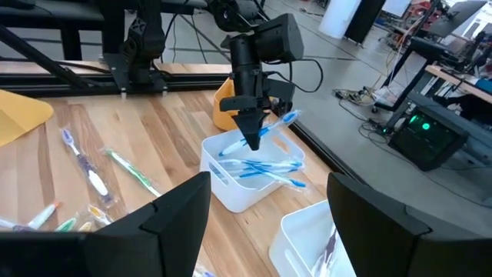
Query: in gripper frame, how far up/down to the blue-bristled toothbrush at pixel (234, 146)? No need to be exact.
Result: Down by 6 in.
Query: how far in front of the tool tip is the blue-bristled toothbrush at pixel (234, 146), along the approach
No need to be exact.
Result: 16 in.
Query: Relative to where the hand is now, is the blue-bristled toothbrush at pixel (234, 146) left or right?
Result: Left.
